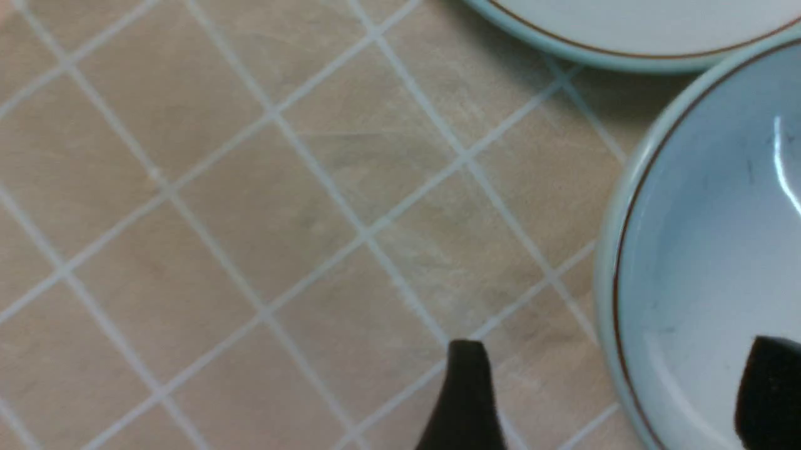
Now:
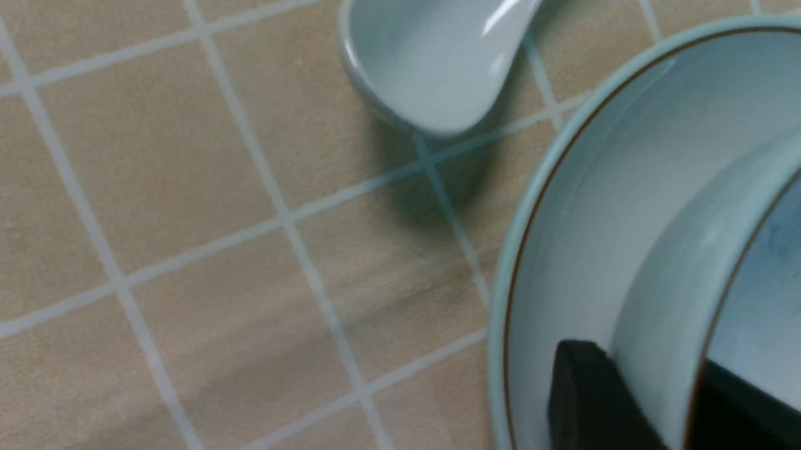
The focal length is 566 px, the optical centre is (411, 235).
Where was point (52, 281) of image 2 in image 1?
out of view
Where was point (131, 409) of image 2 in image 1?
out of view
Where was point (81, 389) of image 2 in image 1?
out of view
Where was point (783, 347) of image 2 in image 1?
out of view
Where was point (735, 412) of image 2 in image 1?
on the gripper
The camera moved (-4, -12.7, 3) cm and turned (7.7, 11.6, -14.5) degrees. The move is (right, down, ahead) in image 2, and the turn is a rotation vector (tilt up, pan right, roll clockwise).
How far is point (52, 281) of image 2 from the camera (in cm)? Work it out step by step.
Match in image 1: out of view, so can't triangulate
Depth by eye ≈ 12.4 cm
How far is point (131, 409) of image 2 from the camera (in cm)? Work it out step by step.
Match in image 1: out of view, so can't triangulate
Depth by eye ≈ 12.8 cm
